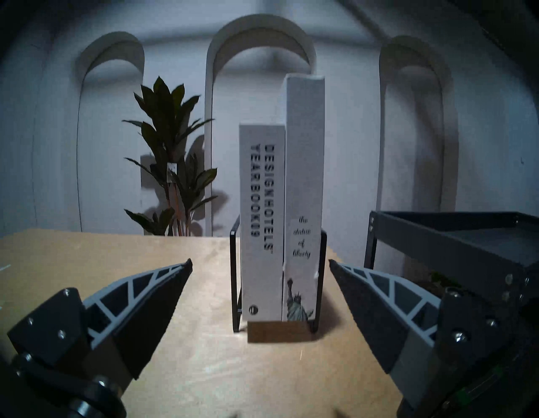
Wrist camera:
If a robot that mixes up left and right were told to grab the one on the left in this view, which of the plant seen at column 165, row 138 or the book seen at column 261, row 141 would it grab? the book
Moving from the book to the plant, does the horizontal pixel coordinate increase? no
